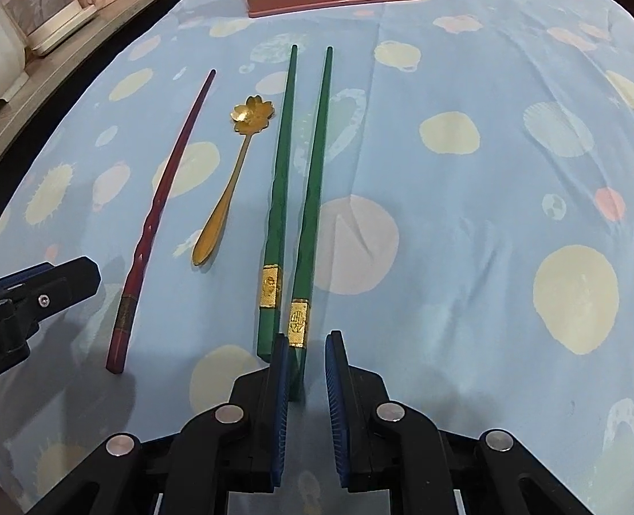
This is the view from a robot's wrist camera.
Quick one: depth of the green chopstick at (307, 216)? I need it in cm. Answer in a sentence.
The distance between the lens and the green chopstick at (307, 216) is 16.3 centimeters.
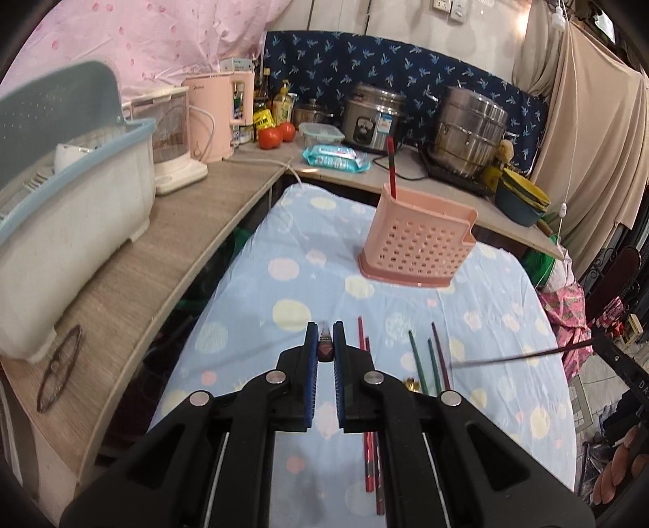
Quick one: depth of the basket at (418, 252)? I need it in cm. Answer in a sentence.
The distance between the lens and the basket at (418, 252) is 37.3 centimeters.
